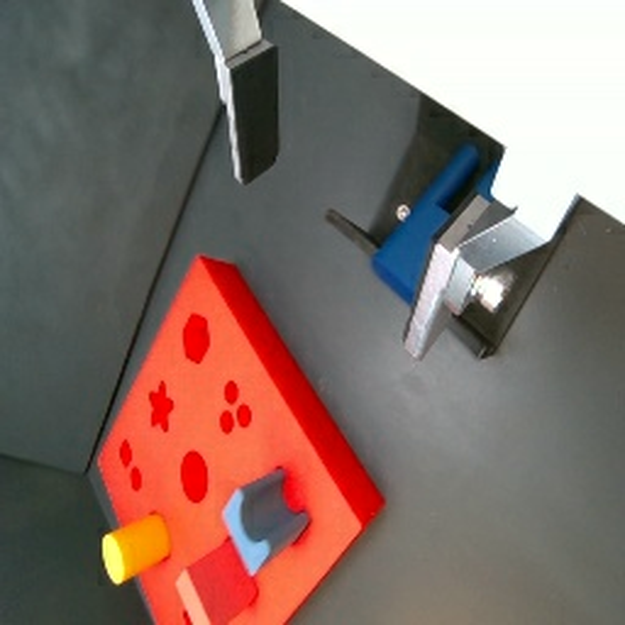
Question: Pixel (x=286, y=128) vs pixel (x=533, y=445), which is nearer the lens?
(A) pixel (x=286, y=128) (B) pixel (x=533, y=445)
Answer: (B)

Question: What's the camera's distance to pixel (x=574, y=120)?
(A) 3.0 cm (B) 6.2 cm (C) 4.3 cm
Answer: (B)

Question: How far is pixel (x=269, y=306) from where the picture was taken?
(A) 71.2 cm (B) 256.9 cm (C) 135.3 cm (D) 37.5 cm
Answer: (D)

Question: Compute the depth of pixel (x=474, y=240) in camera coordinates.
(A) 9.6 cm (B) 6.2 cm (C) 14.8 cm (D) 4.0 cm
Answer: (A)

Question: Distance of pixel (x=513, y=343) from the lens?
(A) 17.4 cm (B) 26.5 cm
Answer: (B)

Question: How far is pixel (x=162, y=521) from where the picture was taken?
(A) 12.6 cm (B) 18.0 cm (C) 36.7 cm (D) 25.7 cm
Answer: (C)

